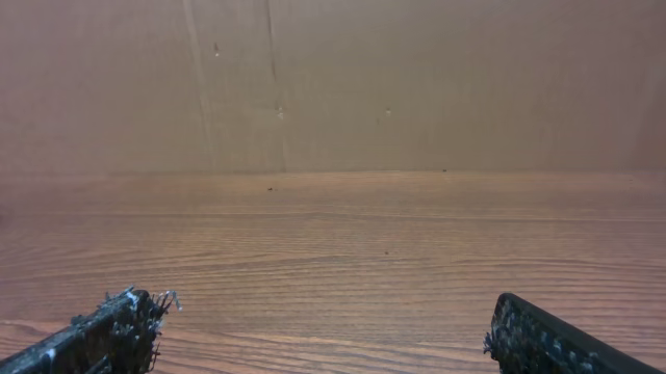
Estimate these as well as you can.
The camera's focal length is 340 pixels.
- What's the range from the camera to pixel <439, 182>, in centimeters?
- about 57.1 cm
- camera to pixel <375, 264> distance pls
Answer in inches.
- about 15.4 in
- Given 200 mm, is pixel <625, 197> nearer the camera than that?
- no
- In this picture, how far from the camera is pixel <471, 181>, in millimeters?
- about 567 mm
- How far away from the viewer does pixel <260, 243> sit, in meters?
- about 0.443 m
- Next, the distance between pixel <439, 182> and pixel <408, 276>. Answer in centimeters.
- about 24.8 cm
